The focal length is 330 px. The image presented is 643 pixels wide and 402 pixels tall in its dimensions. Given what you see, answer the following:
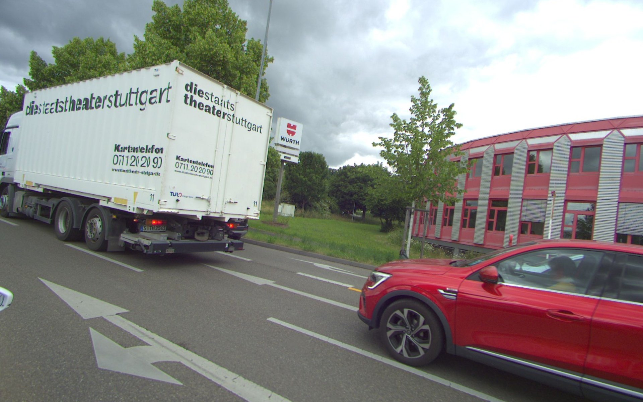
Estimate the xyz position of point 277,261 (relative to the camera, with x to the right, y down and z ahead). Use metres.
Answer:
(-1.27, 1.38, 9.21)

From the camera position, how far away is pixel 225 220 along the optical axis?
715cm

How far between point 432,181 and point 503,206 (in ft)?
52.9

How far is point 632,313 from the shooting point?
8.67 feet

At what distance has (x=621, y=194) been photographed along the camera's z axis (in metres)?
15.9

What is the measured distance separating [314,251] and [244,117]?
18.6 feet

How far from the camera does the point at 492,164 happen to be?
840 inches

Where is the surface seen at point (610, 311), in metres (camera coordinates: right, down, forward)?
(2.34, 0.80, 2.69)

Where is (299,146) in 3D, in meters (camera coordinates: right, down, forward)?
(-1.99, -5.11, 27.78)

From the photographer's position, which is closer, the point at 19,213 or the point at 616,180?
the point at 19,213

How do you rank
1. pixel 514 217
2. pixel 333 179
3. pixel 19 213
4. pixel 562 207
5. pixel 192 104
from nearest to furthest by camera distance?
pixel 192 104 < pixel 19 213 < pixel 562 207 < pixel 514 217 < pixel 333 179

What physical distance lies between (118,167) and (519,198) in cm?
2031

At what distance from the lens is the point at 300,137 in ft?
91.2

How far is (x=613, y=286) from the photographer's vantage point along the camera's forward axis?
110 inches

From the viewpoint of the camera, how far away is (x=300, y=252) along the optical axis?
11.5m

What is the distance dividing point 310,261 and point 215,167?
4.66 metres

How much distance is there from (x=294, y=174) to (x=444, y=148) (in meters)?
37.0

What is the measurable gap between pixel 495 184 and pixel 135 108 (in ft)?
68.3

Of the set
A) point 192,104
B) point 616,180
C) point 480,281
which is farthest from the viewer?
point 616,180

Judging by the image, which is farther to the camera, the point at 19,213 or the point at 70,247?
the point at 19,213

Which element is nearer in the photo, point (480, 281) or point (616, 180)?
point (480, 281)

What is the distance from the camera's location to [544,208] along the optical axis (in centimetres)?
1833

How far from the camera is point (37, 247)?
6.87 meters
